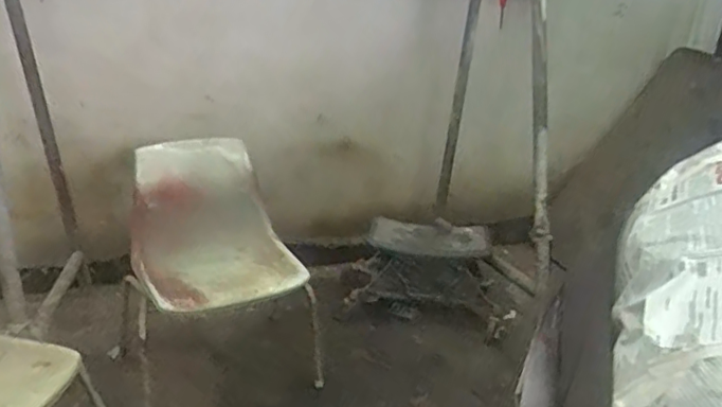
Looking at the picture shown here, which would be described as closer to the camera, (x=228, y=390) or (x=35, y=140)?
(x=228, y=390)

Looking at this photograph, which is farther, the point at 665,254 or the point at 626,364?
the point at 665,254

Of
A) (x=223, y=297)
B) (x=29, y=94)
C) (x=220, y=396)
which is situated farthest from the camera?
(x=29, y=94)

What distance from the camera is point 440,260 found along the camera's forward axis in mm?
2311

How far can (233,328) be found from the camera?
2.235 meters

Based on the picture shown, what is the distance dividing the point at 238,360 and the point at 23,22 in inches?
51.80

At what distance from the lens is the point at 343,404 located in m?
2.035

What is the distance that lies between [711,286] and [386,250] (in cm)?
187.5

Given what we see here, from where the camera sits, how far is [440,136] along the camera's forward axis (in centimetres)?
292.9

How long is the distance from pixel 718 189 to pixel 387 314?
172.3 cm

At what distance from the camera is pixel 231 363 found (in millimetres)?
2123

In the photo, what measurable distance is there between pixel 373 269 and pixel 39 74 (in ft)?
4.706

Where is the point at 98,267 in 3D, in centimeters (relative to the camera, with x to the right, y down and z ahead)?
(-103.6, 25.3, 250.6)

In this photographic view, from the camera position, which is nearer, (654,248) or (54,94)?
(654,248)

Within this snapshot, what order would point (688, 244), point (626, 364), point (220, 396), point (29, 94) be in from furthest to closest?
point (29, 94)
point (220, 396)
point (688, 244)
point (626, 364)

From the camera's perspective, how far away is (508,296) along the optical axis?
227.5cm

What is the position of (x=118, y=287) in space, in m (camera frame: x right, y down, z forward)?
(-0.937, 0.324, 2.442)

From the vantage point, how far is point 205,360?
2106 mm

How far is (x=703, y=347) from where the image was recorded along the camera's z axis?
1.646 feet

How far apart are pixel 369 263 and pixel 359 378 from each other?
59.1cm

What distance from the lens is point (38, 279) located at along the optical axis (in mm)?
2588

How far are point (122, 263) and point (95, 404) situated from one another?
0.804 metres

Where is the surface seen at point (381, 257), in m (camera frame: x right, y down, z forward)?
(0.086, 0.223, 2.640)
